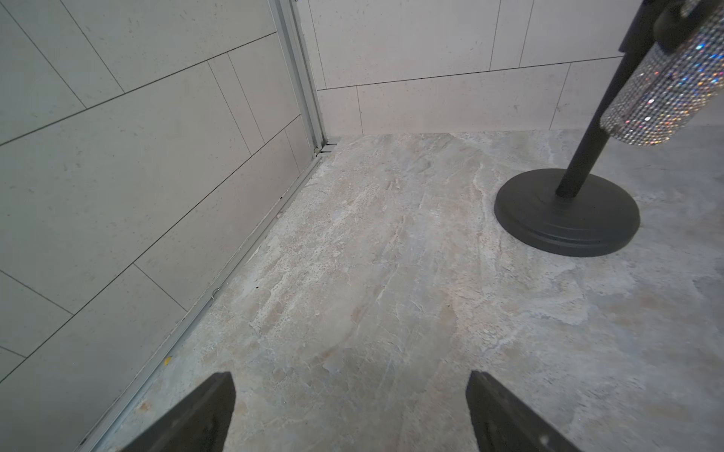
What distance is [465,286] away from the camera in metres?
0.218

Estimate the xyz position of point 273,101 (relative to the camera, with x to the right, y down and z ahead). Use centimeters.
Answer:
(-12.8, -20.2, 40.9)

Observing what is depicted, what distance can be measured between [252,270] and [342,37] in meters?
0.348

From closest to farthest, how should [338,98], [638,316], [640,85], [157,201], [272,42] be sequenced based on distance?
[640,85] < [638,316] < [157,201] < [272,42] < [338,98]

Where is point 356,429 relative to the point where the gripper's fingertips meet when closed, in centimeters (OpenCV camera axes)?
(0.2, 6.8, 6.9)

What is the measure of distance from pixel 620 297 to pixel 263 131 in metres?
0.442

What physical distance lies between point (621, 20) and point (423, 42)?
0.694 feet

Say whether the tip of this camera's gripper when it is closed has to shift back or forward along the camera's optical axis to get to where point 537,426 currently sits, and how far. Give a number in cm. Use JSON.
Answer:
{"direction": "back", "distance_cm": 3.1}

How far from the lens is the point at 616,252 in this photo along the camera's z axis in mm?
211

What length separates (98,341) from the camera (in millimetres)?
237

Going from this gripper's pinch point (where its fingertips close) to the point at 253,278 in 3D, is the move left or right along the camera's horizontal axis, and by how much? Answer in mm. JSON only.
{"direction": "left", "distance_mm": 108}

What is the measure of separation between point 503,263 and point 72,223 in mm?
374

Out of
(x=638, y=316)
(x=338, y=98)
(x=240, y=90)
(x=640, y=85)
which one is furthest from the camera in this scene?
(x=338, y=98)

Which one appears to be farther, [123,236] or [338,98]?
[338,98]

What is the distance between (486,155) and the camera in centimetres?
34.6

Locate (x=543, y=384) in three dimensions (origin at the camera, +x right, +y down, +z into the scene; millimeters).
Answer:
(119, 87, 158)

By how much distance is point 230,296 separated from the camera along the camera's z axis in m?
0.266

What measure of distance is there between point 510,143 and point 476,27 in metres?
0.146

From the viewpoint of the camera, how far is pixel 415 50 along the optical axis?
14.12 inches

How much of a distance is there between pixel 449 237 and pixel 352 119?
0.989ft

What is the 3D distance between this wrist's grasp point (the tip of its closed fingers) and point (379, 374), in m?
0.101

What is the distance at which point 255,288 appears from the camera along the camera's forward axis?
0.264m

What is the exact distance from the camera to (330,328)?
21.6cm

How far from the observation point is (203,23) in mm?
296

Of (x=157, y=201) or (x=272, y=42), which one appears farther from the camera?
(x=272, y=42)

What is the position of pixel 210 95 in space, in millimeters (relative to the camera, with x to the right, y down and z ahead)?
(-176, -162, 313)

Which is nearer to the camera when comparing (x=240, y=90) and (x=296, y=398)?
(x=296, y=398)
